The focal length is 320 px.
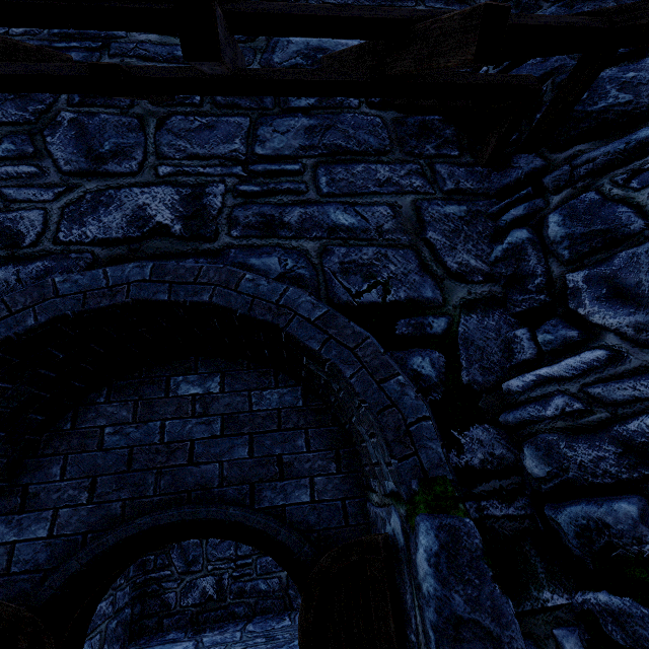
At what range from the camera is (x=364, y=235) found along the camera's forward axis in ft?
7.90

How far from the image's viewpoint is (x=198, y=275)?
207 cm

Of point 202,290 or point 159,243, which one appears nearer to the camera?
point 202,290

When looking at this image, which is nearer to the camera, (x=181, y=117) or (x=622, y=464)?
(x=622, y=464)

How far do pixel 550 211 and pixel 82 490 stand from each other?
404 centimetres

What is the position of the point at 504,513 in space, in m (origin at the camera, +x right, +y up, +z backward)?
(0.96, -1.01, -1.73)

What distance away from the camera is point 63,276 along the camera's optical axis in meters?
2.00

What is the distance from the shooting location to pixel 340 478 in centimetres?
265

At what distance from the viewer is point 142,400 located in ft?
9.10

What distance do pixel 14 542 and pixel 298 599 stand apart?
7.72 metres

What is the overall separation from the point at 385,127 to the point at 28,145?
2893mm

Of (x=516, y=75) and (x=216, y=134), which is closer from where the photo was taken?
(x=516, y=75)

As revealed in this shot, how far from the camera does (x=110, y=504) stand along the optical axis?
245cm

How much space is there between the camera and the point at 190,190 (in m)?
2.45

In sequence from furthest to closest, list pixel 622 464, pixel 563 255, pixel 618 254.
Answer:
pixel 563 255 > pixel 618 254 > pixel 622 464

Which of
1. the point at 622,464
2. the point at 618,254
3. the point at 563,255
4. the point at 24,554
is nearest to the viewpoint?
the point at 622,464

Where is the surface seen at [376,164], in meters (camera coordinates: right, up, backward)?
(0.44, 1.34, -2.72)

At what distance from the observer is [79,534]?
236cm

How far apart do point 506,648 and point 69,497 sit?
290 centimetres

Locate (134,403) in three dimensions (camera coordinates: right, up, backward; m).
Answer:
(-1.62, -0.67, -2.76)

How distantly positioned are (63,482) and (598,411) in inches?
140

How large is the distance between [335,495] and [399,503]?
3.16ft

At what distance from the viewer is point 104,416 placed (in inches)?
106
